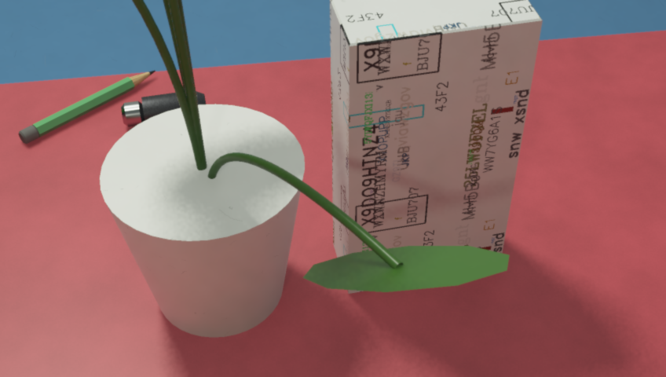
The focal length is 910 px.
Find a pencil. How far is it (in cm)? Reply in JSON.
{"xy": [81, 107], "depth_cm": 60.7}
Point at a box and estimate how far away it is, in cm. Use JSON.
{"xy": [428, 118], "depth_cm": 42.3}
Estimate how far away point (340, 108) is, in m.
0.430
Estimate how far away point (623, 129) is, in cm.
59.7
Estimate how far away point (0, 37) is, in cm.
196.5
